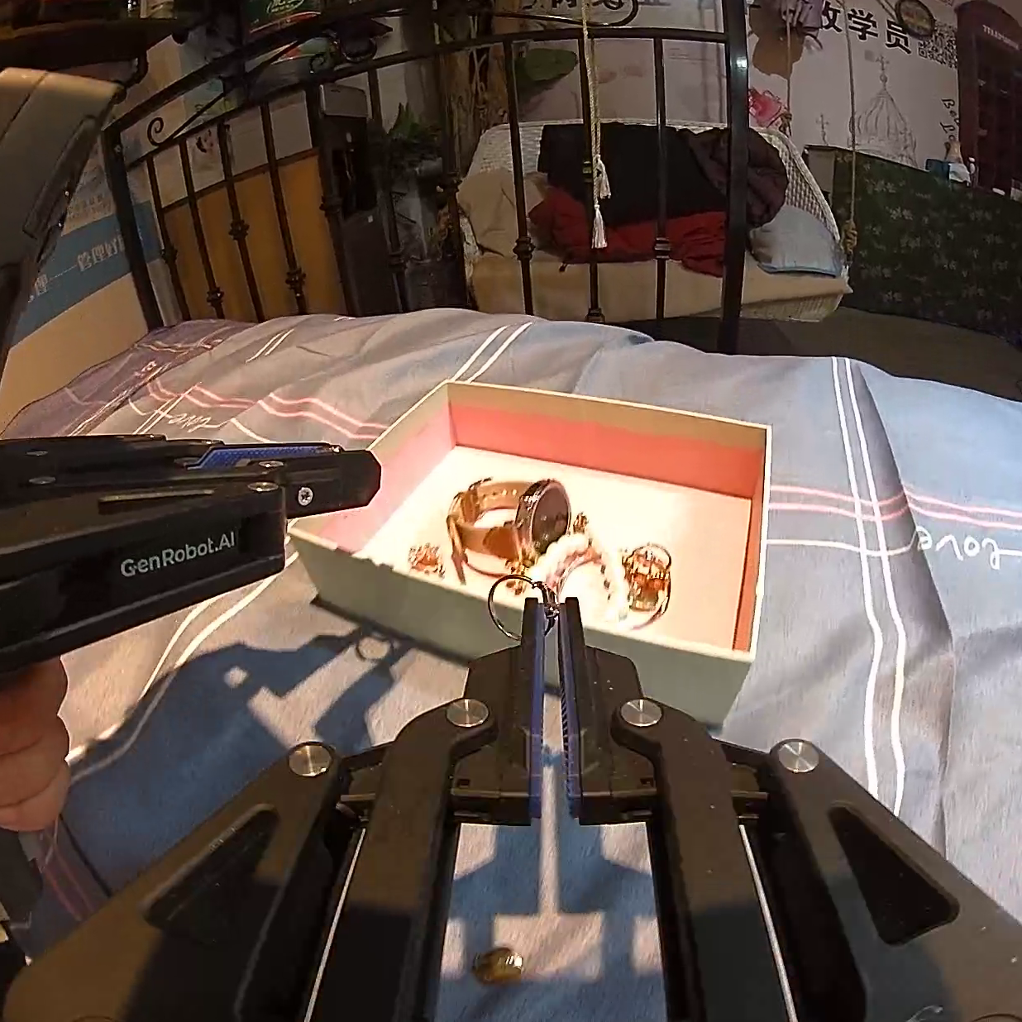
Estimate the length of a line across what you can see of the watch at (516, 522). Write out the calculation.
True size ≈ 6.1 cm
Endpoints: (450, 536), (570, 511)
Apparent size = √((570 − 450)² + (536 − 511)²) = 123 px
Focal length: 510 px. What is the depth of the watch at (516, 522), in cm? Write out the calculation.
Distance = focal length × true size / apparent size = 510 × 6.1 / 123 = 25.3 cm
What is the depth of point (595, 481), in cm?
29.9
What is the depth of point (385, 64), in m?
0.583
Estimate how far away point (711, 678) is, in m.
0.154
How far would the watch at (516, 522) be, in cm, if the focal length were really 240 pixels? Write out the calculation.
Distance = focal length × true size / apparent size = 240 × 6.1 / 123 = 11.9 cm
